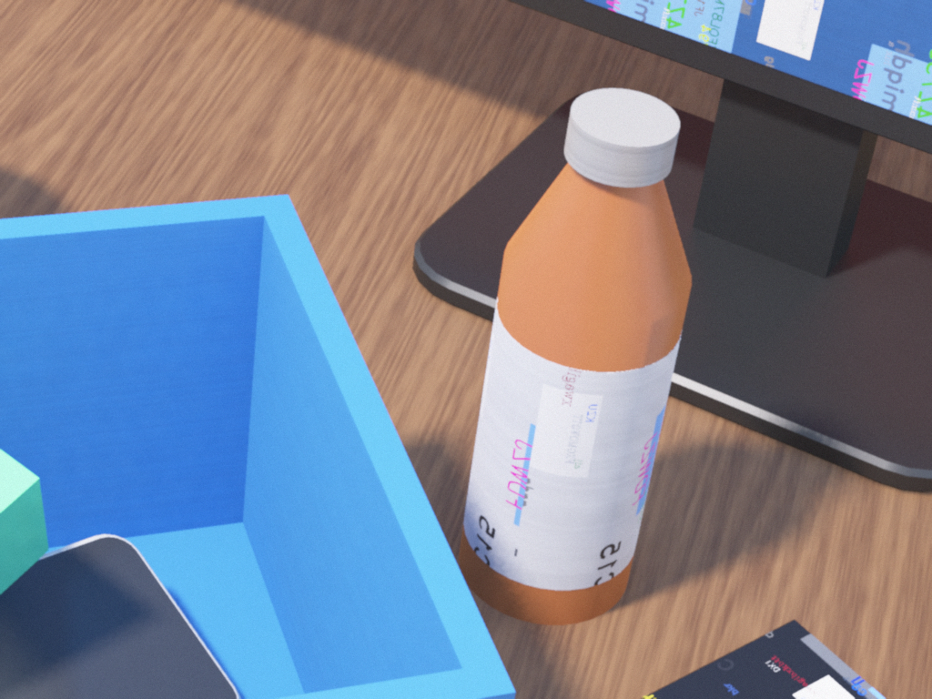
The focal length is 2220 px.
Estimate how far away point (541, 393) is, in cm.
63.2
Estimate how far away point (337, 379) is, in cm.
57.4
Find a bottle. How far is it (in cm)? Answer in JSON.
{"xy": [579, 370], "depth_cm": 62.3}
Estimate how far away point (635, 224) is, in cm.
60.8
